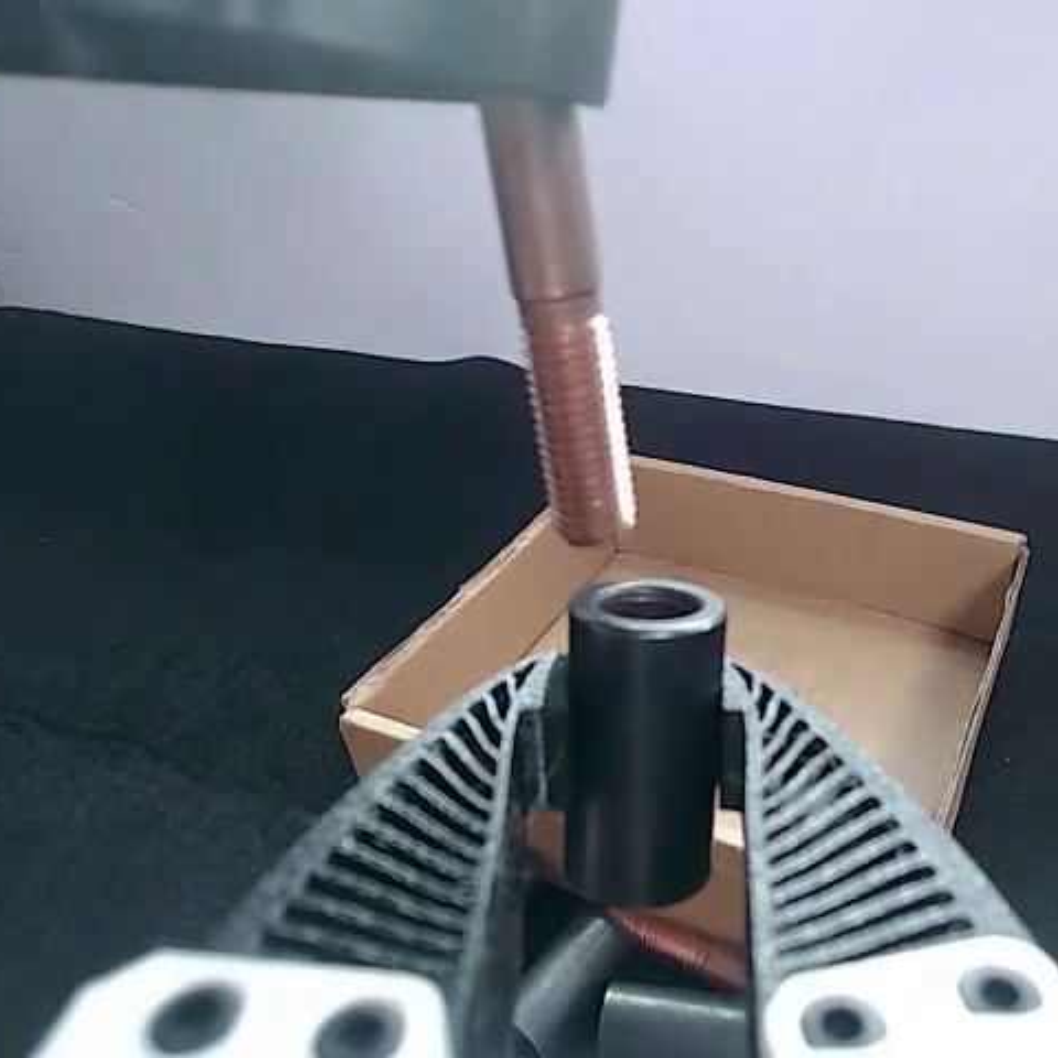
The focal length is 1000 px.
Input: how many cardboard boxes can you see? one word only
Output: one
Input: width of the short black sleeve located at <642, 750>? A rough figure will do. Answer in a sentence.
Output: For the short black sleeve located at <642, 750>, the width is 20mm.
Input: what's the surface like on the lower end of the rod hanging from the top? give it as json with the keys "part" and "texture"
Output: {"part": "lower end of the hanging rod", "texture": "threaded"}
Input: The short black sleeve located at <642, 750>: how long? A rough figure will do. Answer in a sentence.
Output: The actual length of the short black sleeve located at <642, 750> is close to 41mm.
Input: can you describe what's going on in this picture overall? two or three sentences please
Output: a gripper with two ribbed fingers is holding a black hollow cylinder upright, while a threaded coppery rod hangs down just above its opening. behind them there's an open cardboard box on a dark cloth, with a pale wall in the back. a few more similar parts are lying below the gripper.
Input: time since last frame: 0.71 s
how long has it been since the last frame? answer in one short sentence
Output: it's been 0.71 s since the last frame.
